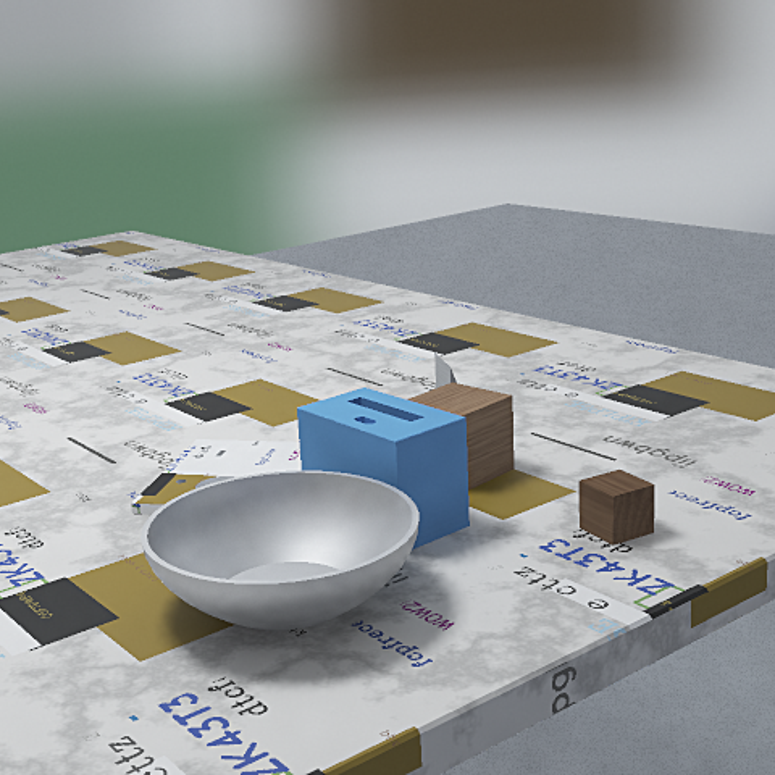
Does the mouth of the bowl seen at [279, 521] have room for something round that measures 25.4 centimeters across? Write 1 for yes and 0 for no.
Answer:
0
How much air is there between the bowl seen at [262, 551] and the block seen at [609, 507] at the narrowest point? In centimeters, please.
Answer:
~11.7 centimeters.
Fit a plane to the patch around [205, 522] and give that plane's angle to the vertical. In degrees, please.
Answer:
~33°.
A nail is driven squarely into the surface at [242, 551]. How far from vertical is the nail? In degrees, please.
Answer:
~38°.
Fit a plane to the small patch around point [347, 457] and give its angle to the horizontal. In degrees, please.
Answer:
~90°.
